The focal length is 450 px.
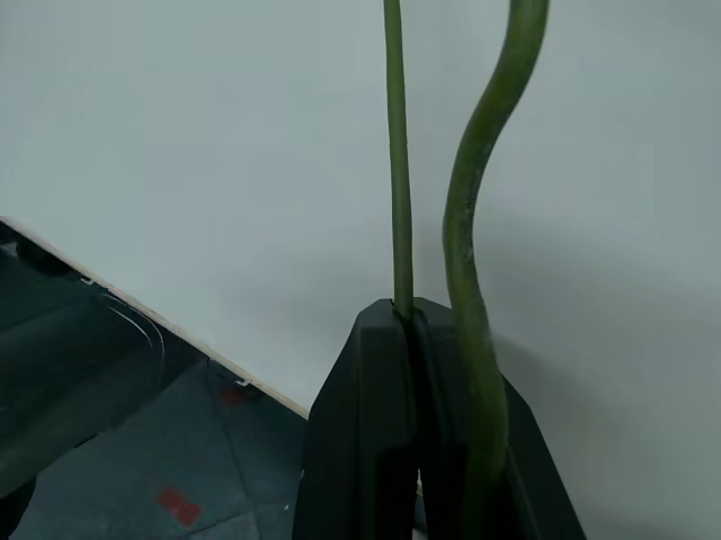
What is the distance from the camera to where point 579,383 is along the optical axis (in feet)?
0.327

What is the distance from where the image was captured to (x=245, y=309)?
128mm

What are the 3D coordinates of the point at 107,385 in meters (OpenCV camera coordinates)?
(-0.166, 0.077, 0.295)

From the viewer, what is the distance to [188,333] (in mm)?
129

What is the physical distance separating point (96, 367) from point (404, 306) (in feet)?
0.908

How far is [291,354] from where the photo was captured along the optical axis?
0.124m

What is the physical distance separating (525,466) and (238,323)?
8.9 centimetres

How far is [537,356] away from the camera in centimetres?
10.0

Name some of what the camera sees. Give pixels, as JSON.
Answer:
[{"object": "wire", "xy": [397, 169]}]

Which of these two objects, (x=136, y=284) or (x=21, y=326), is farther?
(x=21, y=326)

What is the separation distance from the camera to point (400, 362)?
68 mm

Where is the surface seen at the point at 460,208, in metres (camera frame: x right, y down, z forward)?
(0.013, -0.008, 0.057)

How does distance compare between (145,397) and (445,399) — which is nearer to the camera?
(445,399)

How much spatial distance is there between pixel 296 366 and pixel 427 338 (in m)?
0.060

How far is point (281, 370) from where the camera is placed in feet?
0.406

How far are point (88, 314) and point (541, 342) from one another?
0.300 m

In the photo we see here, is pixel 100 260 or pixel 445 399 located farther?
pixel 100 260

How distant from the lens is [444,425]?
0.207 feet
